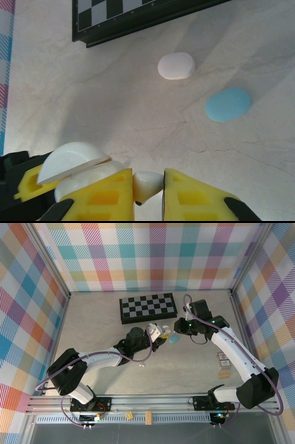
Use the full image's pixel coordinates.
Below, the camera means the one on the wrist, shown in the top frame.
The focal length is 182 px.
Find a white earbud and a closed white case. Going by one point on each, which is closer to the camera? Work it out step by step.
White earbud: pixel (146, 183), depth ≈ 8.5 cm
Closed white case: pixel (175, 66), depth ≈ 28.7 cm
Compare the depths: 8.5 < 28.7
Closer to the camera: white earbud
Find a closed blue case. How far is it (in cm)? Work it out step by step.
Pixel: (228, 104)
Edge pixels: (223, 90), (232, 118)
Size in pixels = √((232 - 223)² + (118 - 90)²) = 29 px
Actual size ≈ 4.0 cm
Distance from the camera = focal length · actual size / size in pixels = 182 · 4.0 / 29 = 25.1 cm
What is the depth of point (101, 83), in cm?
40.0
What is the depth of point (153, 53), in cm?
33.8
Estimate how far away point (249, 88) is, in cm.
25.7
